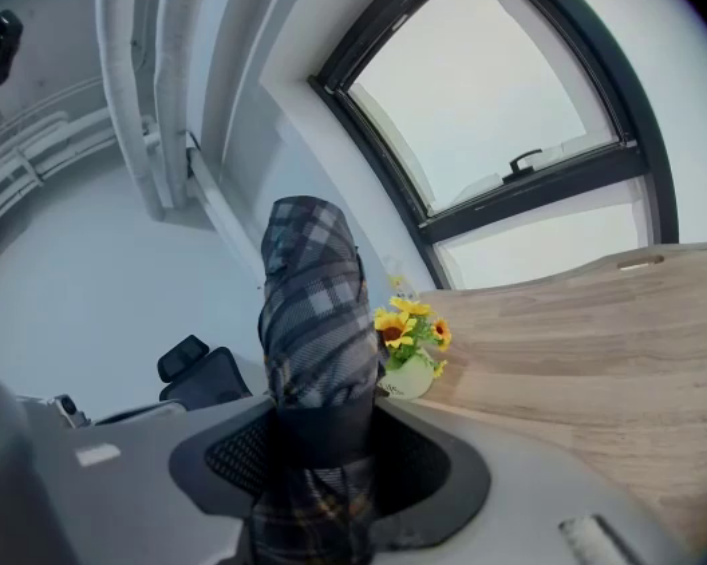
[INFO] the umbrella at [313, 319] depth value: 3 inches
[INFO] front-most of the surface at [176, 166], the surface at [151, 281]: the surface at [176, 166]
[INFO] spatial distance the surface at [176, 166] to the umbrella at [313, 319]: 56 inches
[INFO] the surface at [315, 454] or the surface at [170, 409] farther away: the surface at [170, 409]
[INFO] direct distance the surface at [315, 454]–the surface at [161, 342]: 64 inches
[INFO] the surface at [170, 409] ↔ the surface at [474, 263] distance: 40 inches
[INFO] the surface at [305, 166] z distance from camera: 28 inches
